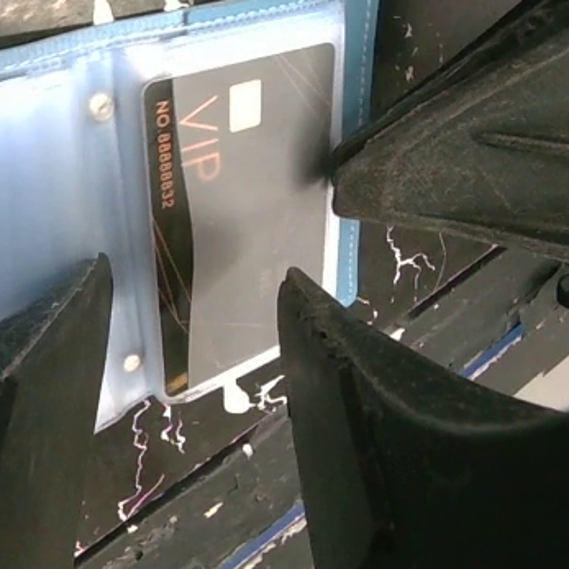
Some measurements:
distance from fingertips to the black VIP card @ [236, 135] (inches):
1.4
